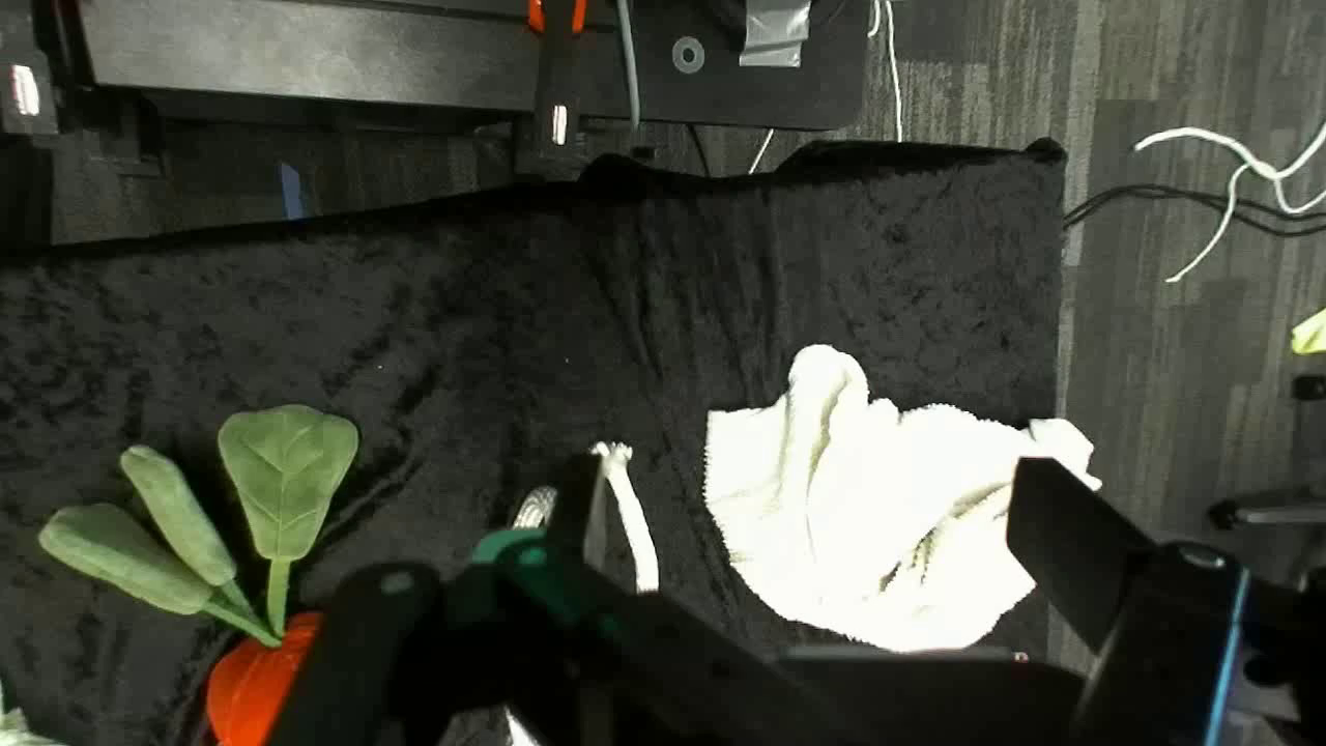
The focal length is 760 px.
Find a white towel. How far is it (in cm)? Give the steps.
Pixel: (882, 518)
Edge pixels: (846, 636), (918, 407)
Span in the image = sqrt((918 - 846)**2 + (636 - 407)**2) = 240 px
Physical span ~ 16.0 cm
Distance from the camera = focal length * physical span / span in the image = 760 * 16.0 / 240 = 50.7 cm
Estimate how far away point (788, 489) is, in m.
0.473
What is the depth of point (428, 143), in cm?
119.0
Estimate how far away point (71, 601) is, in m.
0.395
